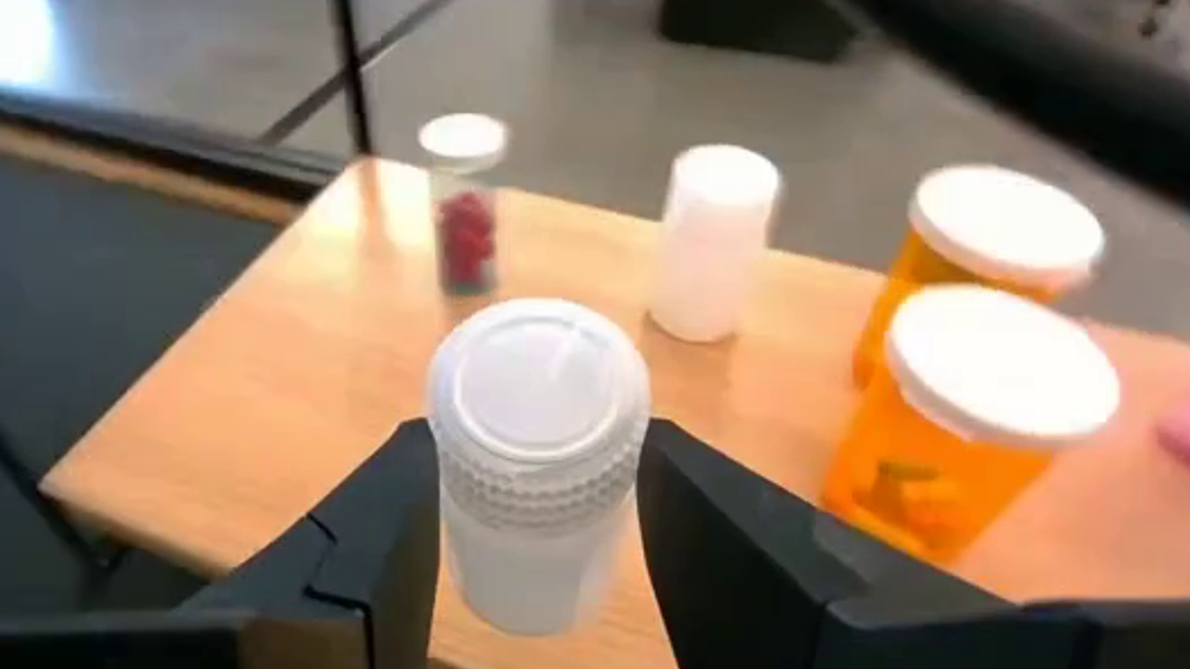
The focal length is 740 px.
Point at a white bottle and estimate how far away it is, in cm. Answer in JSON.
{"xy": [724, 193], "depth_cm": 22.2}
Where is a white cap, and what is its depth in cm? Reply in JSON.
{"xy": [1000, 366], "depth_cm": 16.0}
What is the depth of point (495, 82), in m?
2.237
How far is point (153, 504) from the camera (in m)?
0.216
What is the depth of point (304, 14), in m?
2.599
